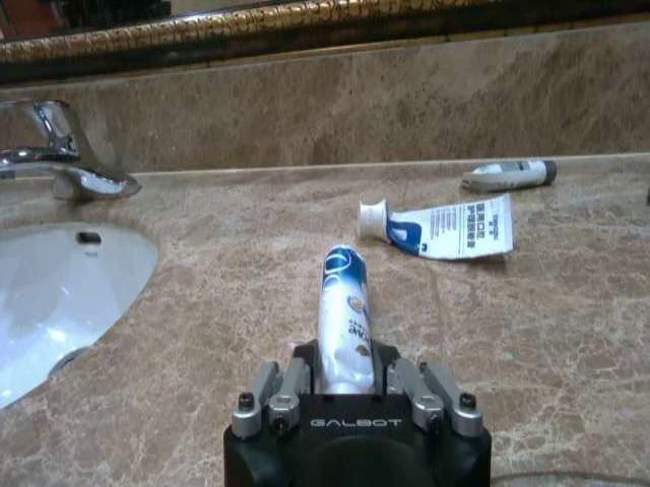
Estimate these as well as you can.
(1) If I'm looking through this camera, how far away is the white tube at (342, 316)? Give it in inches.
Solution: 8.4
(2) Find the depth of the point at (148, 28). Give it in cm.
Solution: 49.3
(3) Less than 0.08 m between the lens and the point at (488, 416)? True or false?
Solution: false
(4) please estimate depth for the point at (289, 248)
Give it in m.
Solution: 0.360
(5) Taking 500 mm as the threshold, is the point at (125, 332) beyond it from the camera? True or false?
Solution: false
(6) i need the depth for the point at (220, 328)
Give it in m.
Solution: 0.278
